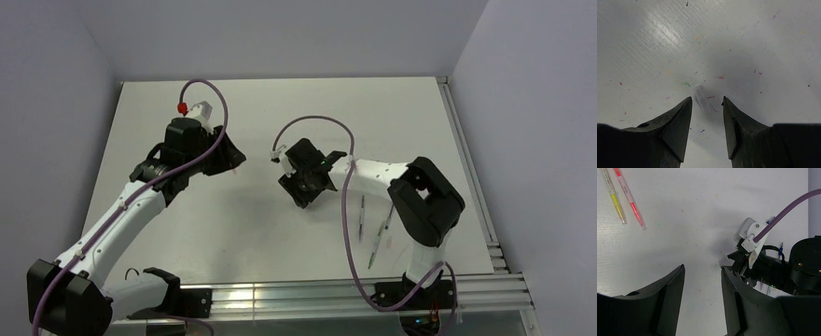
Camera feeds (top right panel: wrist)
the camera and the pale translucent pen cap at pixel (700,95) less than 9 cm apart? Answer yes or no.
No
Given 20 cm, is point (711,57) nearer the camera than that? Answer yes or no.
Yes
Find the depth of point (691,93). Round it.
16 cm from the camera.
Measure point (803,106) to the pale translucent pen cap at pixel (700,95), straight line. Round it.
Straight line: 12 cm.
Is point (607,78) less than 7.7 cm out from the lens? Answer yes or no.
No
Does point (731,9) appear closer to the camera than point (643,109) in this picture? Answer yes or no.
Yes
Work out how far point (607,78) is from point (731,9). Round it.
About 16 cm.
